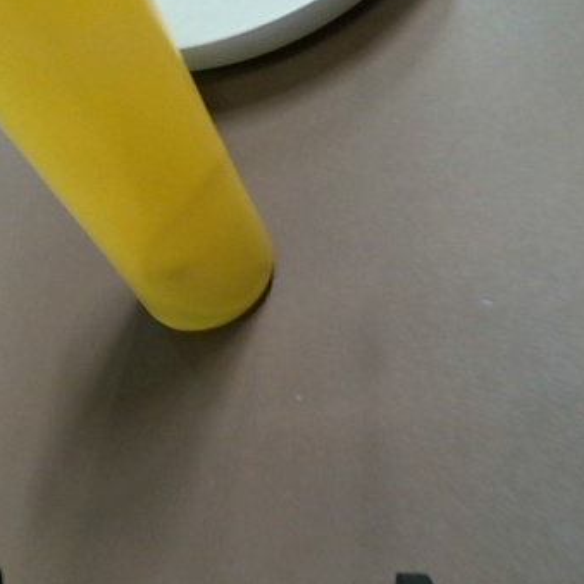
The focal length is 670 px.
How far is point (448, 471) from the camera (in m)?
0.17
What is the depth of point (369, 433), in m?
0.18
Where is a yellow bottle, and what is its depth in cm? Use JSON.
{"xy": [43, 19], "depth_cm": 12.1}
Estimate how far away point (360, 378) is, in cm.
18.9
